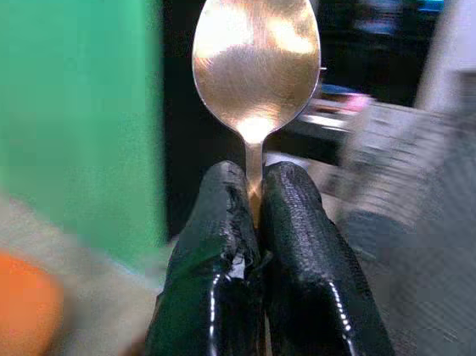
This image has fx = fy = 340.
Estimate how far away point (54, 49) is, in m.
0.259
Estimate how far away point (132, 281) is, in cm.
29.3
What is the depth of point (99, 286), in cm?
29.1
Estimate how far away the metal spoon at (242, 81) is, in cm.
11.7
